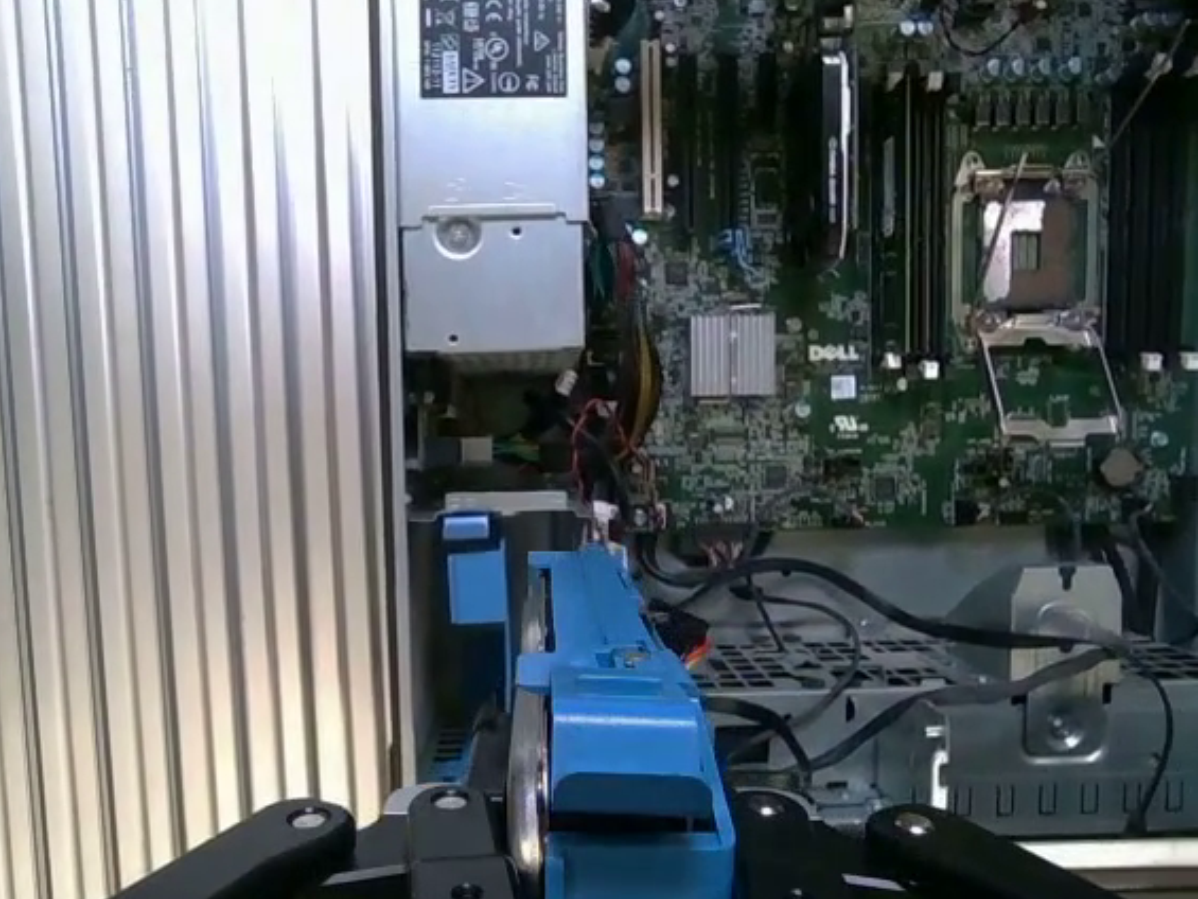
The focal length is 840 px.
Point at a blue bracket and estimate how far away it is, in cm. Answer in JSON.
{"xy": [639, 864], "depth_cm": 9.9}
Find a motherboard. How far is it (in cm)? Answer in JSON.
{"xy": [904, 198], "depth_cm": 43.7}
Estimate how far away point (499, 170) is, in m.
0.295
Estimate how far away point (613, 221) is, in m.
0.422
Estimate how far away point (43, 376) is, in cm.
48.1
